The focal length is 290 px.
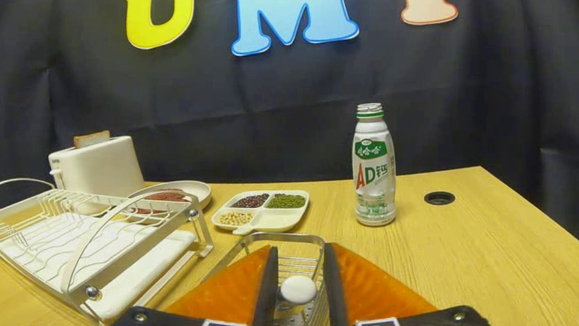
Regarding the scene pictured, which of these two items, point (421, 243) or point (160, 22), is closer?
point (421, 243)

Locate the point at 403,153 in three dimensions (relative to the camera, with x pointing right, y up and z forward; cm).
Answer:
(29.2, 2.3, 70.1)

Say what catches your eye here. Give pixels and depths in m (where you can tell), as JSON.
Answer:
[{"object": "small drink bottle", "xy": [373, 166], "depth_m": 0.376}, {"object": "round dish", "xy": [174, 194]}, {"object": "white toaster", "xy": [97, 166], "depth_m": 0.523}, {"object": "wooden table", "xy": [491, 264], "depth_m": 0.244}, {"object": "wire basket", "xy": [290, 308]}, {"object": "white dish rack", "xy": [86, 242]}]

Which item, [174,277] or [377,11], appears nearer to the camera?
[174,277]

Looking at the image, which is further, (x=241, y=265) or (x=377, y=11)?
(x=377, y=11)

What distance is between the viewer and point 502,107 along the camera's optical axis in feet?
1.972

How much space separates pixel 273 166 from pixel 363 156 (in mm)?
415

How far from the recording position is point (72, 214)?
1.517 ft

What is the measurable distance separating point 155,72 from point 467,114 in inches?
34.92

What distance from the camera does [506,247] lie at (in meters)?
0.265

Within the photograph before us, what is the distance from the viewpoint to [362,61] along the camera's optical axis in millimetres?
660

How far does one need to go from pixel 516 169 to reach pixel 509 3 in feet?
1.767

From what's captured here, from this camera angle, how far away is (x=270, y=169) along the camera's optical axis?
772mm

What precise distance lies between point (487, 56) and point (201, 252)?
0.823m

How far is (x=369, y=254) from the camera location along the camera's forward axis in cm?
33.7

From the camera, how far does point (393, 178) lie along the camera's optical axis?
0.387 m

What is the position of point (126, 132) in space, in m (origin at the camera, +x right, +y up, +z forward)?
(-0.520, 0.097, 0.808)

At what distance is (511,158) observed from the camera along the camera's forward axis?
2.029ft
